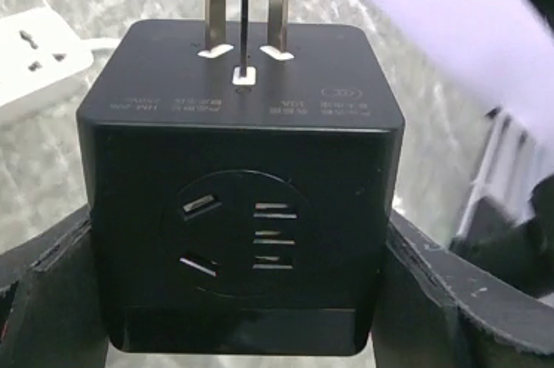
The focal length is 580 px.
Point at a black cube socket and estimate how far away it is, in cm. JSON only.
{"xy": [239, 166], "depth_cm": 10.4}
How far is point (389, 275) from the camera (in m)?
0.120
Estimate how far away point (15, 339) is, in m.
0.082
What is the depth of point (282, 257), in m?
0.113
